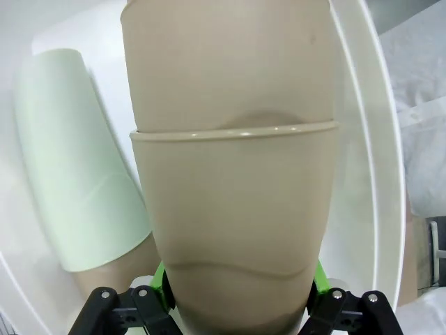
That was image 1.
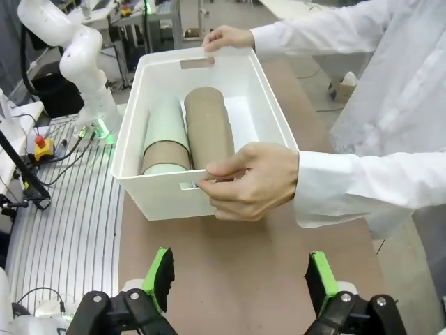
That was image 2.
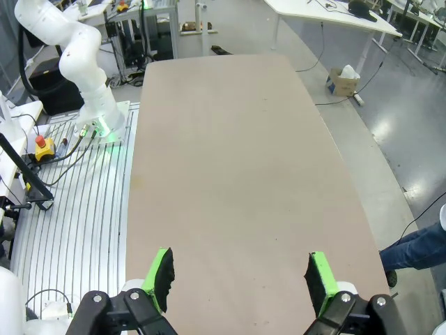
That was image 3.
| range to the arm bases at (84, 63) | 636 mm |
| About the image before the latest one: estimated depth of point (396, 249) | 1389 mm |
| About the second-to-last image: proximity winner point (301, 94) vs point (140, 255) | Point (140, 255) |
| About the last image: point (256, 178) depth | 641 mm |
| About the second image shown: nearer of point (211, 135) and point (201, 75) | Point (211, 135) |
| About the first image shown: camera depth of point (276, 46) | 49 mm |
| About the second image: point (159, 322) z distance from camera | 78 mm |
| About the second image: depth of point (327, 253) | 519 mm |
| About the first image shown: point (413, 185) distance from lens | 384 mm |
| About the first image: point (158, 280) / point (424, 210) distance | 501 mm |
